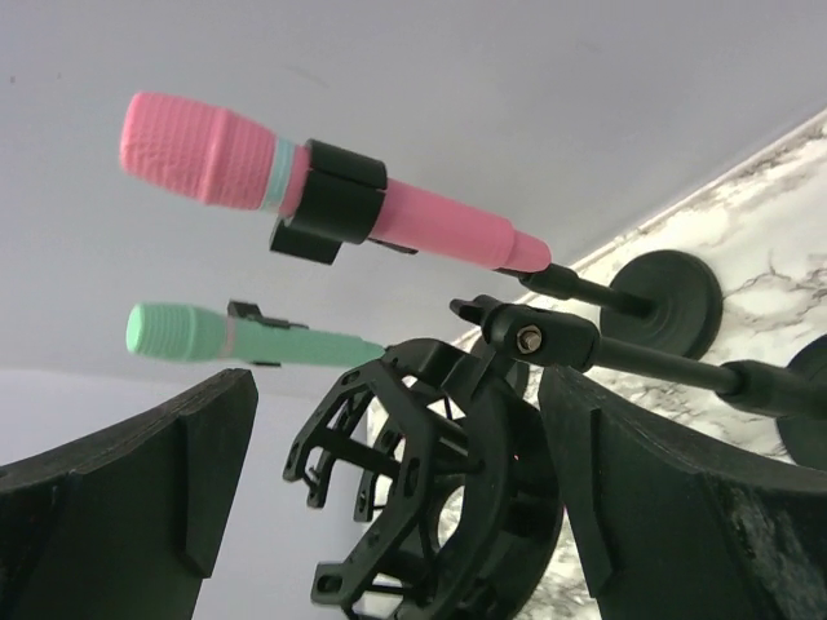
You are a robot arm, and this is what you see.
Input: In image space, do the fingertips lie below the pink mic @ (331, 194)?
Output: Yes.
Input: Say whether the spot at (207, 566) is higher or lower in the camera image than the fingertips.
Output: Lower.
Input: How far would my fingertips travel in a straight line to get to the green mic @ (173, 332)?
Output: 27.2 cm.
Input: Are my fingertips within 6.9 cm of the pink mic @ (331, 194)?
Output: No.
